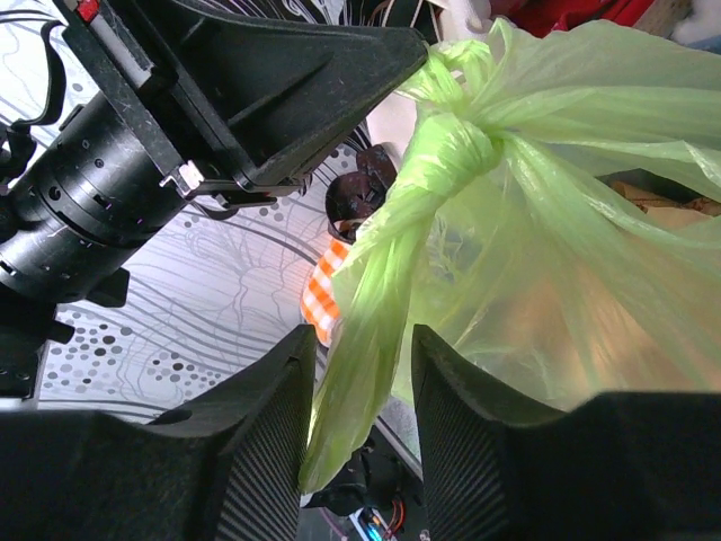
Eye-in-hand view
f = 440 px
**Question:** How far back from the lens is the single knot located at (456, 140)?
(a) 21.5 centimeters (b) 37.1 centimeters (c) 12.5 centimeters
**Answer:** c

**Question:** Find the depth of the bag located at (372, 306).
(a) 23.5 centimeters (b) 13.0 centimeters (c) 7.2 centimeters
**Answer:** b

**Question:** how far away is pixel (34, 249) from the camera in this shot
(a) 17.9 centimeters (b) 10.9 centimeters
**Answer:** a

**Question:** camera to pixel (112, 69) longer than camera to pixel (104, 223)?
(a) No (b) Yes
**Answer:** a

**Question:** For the log: distance between the bag located at (372, 306) and the single knot located at (456, 140)?
(a) 5.4 centimeters (b) 3.6 centimeters (c) 8.0 centimeters
**Answer:** a

**Question:** What's the 3D distance pixel (112, 69) to pixel (281, 107)?
(a) 1.2 centimeters (b) 12.1 centimeters (c) 2.6 centimeters (d) 5.6 centimeters
**Answer:** d

**Question:** Quick sanity check: pixel (252, 67) more than 20 centimeters out from the camera?
(a) No (b) Yes
**Answer:** a

